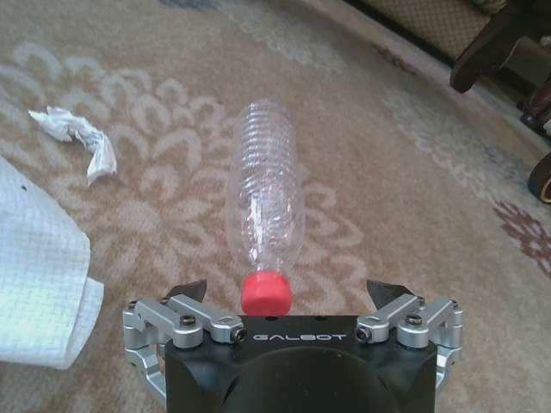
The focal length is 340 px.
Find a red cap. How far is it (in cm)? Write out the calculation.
Location: (266, 292)
Opposite edges: (241, 293), (291, 293)
Apparent size = 291 - 241 = 50 px
Real size: about 3.1 cm
Distance from the camera = focal length * real size / apparent size = 340 * 3.1 / 50 = 21.1 cm
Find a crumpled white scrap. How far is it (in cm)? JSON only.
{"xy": [78, 135], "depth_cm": 26.2}
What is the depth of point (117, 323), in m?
0.20
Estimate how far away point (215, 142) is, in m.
0.35
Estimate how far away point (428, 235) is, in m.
0.43
